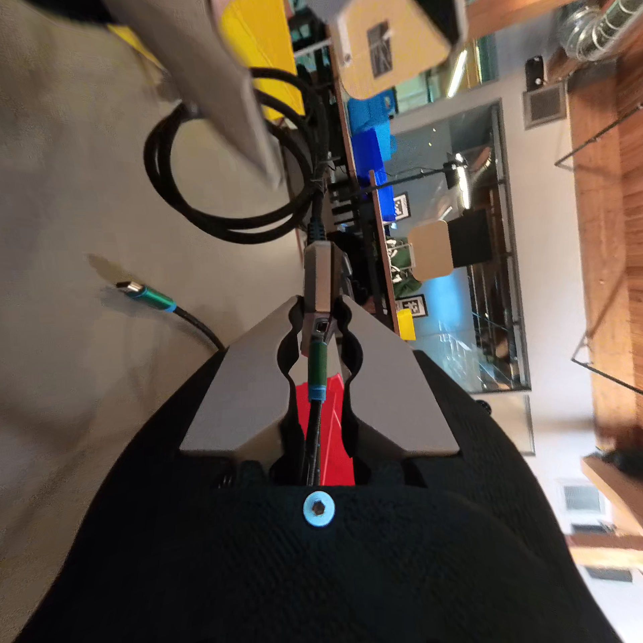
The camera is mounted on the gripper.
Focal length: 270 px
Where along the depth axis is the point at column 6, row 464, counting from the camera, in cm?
13.0
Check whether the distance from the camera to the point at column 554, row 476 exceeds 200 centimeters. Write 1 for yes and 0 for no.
1
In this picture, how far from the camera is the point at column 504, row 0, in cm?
206.1
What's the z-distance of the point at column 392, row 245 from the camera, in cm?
220.2
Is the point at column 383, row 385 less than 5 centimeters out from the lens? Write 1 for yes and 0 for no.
0
